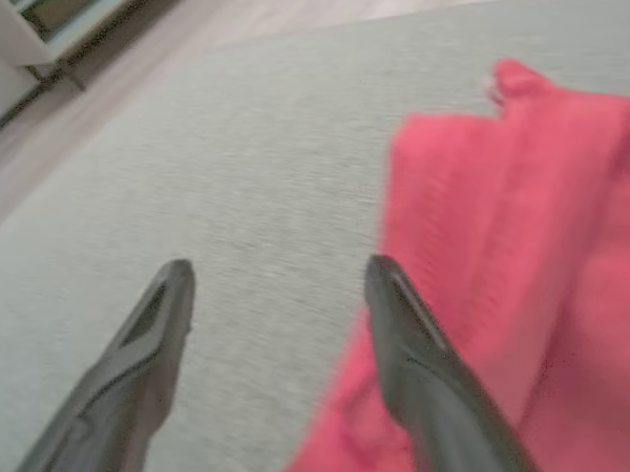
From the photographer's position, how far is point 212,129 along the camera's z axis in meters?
0.333

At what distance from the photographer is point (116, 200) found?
32.3 centimetres

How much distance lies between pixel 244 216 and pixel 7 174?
1629 mm

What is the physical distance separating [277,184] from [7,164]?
5.580ft

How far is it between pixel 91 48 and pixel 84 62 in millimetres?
106

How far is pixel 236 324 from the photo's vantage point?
20.1cm

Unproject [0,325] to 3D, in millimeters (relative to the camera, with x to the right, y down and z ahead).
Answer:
(-183, 53, 287)

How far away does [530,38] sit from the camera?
10.23 inches

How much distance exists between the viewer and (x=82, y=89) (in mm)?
1783

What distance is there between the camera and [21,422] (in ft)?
0.733

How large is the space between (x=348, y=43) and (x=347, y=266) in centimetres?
20.5

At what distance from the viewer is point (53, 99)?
6.166 ft

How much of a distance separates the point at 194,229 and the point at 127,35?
2.039 meters

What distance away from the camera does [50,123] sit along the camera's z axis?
67.17 inches

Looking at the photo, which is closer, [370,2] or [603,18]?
[603,18]

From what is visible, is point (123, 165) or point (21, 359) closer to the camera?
point (21, 359)

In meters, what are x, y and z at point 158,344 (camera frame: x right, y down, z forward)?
(-0.026, 0.018, 0.083)

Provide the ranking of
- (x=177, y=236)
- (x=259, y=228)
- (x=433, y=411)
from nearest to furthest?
(x=433, y=411) → (x=259, y=228) → (x=177, y=236)

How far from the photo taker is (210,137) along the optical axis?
1.066 feet

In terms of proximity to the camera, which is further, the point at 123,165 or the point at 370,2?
the point at 370,2

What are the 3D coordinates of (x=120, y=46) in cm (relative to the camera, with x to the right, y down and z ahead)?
(-75.6, -73.7, 194.4)

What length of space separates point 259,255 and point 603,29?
18.6cm

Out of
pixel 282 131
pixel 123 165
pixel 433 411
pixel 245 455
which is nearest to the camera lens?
pixel 433 411
